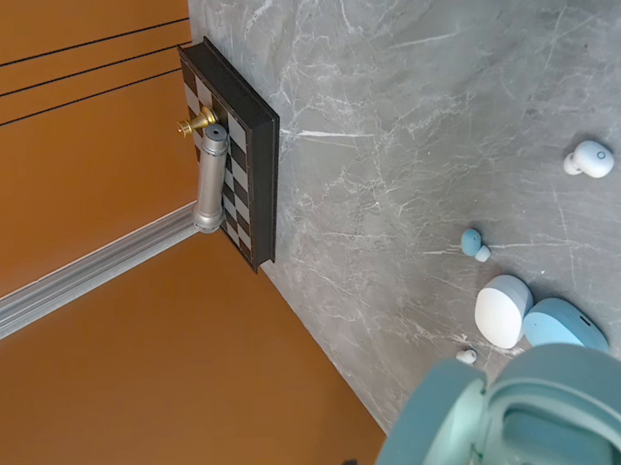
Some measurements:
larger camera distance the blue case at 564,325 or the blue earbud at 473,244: the blue earbud
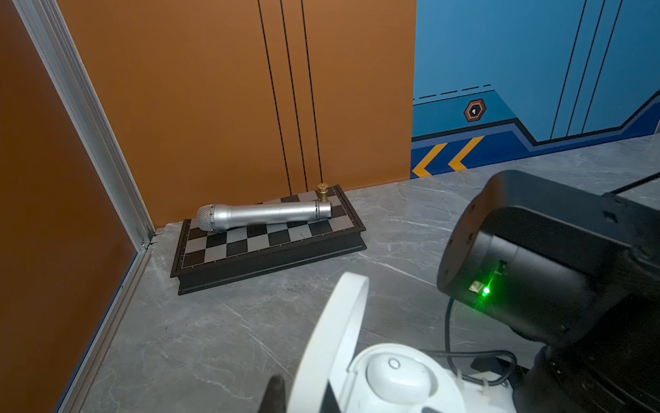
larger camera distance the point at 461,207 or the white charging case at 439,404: the point at 461,207
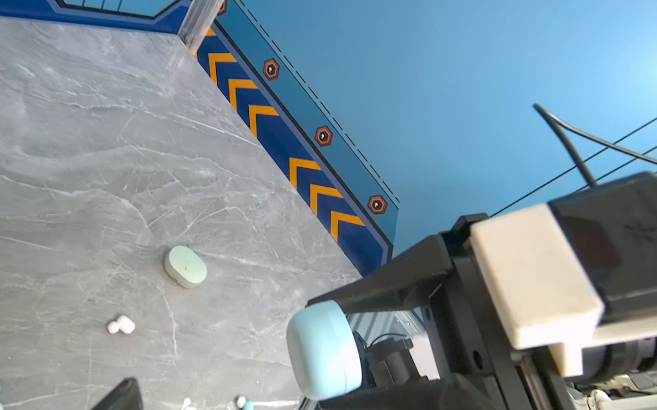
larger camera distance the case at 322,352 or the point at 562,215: the case at 322,352
